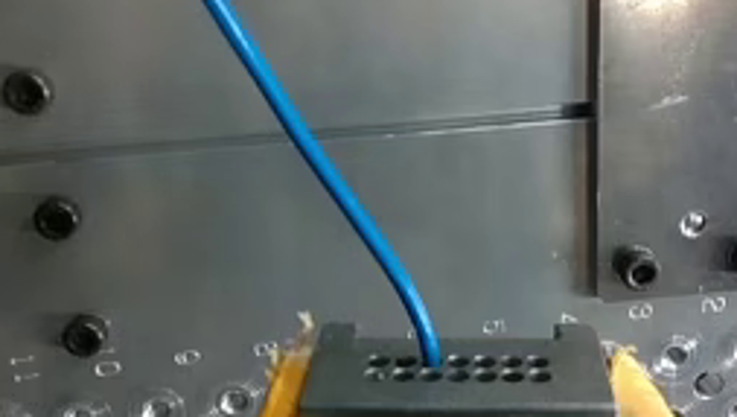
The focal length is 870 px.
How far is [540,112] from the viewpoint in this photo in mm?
212

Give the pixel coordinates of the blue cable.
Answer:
(310, 150)

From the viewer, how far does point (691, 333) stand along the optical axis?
232mm

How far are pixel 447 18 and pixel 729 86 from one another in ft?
0.23

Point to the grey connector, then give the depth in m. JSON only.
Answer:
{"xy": [458, 386], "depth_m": 0.114}

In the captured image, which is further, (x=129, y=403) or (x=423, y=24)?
(x=129, y=403)

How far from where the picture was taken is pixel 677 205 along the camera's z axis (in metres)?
0.22

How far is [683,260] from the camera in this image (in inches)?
8.67

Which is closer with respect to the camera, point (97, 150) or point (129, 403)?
point (97, 150)

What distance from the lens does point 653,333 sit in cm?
23.2

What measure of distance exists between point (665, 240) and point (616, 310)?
2.4 cm

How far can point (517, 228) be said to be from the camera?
8.72 inches

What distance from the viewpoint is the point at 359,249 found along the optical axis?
0.22 metres

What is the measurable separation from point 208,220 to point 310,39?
51 millimetres

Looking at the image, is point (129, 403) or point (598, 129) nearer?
point (598, 129)

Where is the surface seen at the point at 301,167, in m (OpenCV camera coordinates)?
(-0.016, -0.010, 0.215)

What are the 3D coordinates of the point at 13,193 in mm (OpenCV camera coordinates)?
(-83, -3, 215)

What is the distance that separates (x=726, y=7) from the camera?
20.1 centimetres
